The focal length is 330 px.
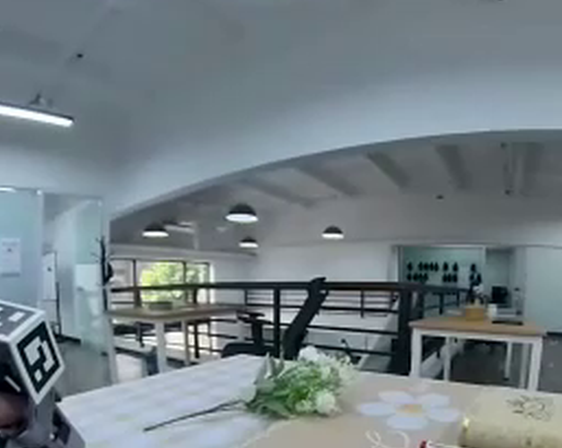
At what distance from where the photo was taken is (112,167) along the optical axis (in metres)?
5.287

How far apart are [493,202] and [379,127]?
3055 millimetres

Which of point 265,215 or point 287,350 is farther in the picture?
point 265,215

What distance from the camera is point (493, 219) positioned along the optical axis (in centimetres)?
460.9

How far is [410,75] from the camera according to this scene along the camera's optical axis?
278.3cm

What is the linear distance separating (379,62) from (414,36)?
0.387 meters

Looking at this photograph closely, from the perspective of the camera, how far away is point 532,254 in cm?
424.5

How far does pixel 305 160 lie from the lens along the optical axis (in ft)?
11.021

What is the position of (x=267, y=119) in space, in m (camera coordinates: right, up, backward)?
(-0.151, 1.079, -3.607)

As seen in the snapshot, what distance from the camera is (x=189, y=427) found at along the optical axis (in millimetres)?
425

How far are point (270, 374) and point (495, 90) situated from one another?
9.183 ft

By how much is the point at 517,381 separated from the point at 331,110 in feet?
10.493

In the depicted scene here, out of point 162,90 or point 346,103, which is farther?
point 162,90

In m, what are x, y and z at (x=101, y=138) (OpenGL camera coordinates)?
(-2.705, 1.384, -5.197)

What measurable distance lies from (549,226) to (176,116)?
18.061ft

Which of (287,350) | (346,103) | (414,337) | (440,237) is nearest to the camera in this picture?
(414,337)

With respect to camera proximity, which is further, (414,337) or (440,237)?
(440,237)

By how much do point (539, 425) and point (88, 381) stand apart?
4.276 metres

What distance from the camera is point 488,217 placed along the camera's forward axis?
4.647 meters

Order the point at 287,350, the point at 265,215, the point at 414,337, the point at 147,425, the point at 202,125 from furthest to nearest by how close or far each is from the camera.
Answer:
1. the point at 265,215
2. the point at 202,125
3. the point at 287,350
4. the point at 414,337
5. the point at 147,425

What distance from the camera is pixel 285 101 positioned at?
3.503 m

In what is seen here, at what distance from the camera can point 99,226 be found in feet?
16.839

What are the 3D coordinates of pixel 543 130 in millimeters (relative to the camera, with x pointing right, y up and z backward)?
(1826, 839, -2043)
